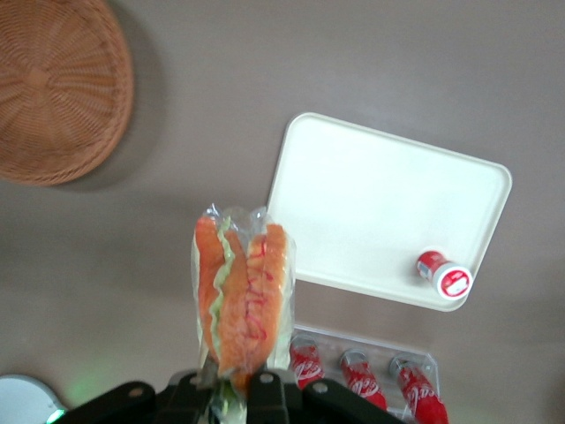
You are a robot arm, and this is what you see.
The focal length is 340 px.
Prompt: the depth at pixel column 539, row 248? I need it in inches.
Response: 23.3

Prompt: Do you have the tray in sight? Yes or no?
Response: Yes

Prompt: How far do you reckon pixel column 543, row 87 is from pixel column 460, row 238? I need it in inches.
Response: 10.5

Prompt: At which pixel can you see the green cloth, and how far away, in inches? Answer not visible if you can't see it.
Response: not visible

Prompt: Find the real distance, not the image one, between the sandwich at pixel column 241, row 297 and pixel column 462, row 146. I need it in inches. Answer not visible if you can't see it.
Response: 20.5

Prompt: The basket at pixel column 53, row 87 is how far from the camera? I need it in inches. Answer not visible if you can't see it.
Response: 19.4

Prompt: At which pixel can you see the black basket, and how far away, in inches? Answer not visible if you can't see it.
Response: not visible

